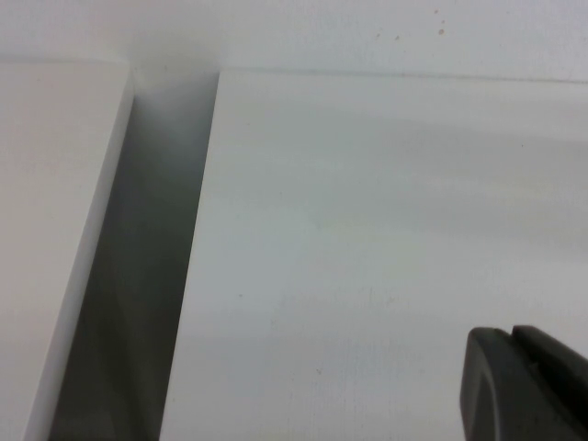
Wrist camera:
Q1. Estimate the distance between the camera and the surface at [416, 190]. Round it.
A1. 17 in.

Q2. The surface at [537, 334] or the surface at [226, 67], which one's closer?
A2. The surface at [537, 334].

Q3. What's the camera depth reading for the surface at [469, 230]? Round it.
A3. 16 in.

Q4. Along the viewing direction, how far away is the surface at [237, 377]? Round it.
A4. 12 in.

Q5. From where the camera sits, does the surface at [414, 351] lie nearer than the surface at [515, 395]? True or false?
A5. False.

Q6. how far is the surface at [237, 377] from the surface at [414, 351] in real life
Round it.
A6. 4 in.

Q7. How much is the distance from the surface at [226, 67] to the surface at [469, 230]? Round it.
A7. 12 in.

